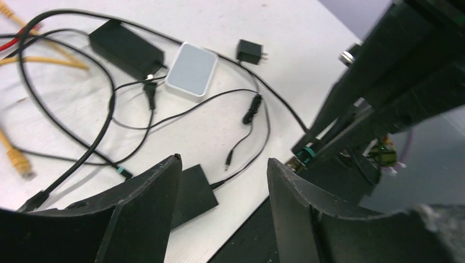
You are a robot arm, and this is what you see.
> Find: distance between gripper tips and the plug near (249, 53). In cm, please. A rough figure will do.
The distance from the fingertips to the plug near (249, 53) is 36 cm.
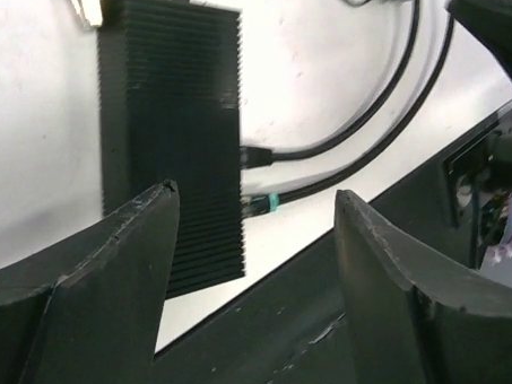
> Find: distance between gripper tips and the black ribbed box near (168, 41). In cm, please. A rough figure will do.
The distance from the fingertips to the black ribbed box is 11 cm.
